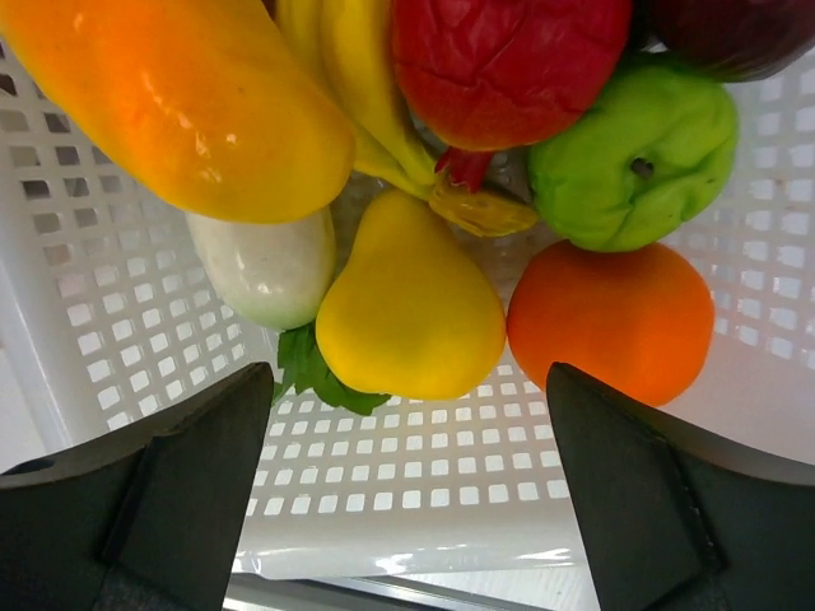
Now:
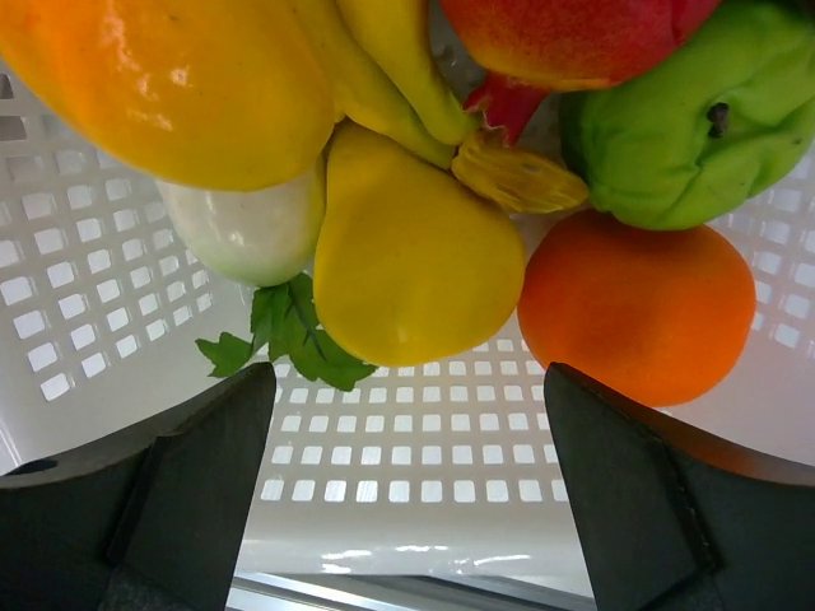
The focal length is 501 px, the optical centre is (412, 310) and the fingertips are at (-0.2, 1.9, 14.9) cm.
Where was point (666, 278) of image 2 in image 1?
[632, 292]
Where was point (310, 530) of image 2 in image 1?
[334, 536]
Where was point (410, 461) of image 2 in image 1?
[421, 474]
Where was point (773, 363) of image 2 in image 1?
[739, 361]
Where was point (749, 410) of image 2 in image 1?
[724, 406]
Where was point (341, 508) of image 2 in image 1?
[361, 517]
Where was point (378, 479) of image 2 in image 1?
[393, 490]
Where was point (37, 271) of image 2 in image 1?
[104, 327]
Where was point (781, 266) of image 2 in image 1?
[734, 275]
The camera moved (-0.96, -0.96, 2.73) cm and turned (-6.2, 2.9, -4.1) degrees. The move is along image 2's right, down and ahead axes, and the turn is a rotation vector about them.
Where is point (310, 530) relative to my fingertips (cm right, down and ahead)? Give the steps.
Same point in image 1: (334, 536)
Lens distortion: small
Without the rotation = (334, 536) rotated by (6.2, -2.9, 4.1) degrees = (298, 469)
Disparity in y = 469 - 530 = -61 px
Pixels from centre = 469 - 310 = 159 px
Depth = (focal length * move down - pixels from centre * move ahead) / disparity = (501 * (-0.96) - 159 * 2.73) / (-61) = (-480.96 - 434.07) / (-61) = -915.03 / (-61) = 15.0 cm
Right of the camera = (x - centre x) * depth / focal length = (310 - 412) * 15.0 / 501 = -3.1 cm
Down from the camera = (y - centre y) * depth / focal length = (530 - 310) * 15.0 / 501 = 6.6 cm
From the fingertips = (right, down, depth) - fingertips = (-3.1, 6.6, 15.0) - (-0.2, 1.9, 14.9) = (-2.9, 4.7, 0.1) cm
Between the fingers? no
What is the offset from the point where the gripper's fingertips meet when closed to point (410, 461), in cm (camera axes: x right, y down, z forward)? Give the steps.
Same point in image 1: (421, 474)
Lens distortion: small
Without the rotation = (421, 474) rotated by (6.2, -2.9, 4.1) degrees = (386, 415)
Disparity in y = 415 - 461 = -46 px
Pixels from centre = 415 - 310 = 105 px
Depth = (focal length * move down - pixels from centre * move ahead) / disparity = (501 * (-0.96) - 105 * 2.73) / (-46) = (-480.96 - 286.65) / (-46) = -767.61 / (-46) = 16.7 cm
Right of the camera = (x - centre x) * depth / focal length = (410 - 412) * 16.7 / 501 = -0.1 cm
Down from the camera = (y - centre y) * depth / focal length = (461 - 310) * 16.7 / 501 = 5.0 cm
From the fingertips = (right, down, depth) - fingertips = (-0.1, 5.0, 16.7) - (-0.2, 1.9, 14.9) = (0.1, 3.1, 1.8) cm
Between the fingers? no
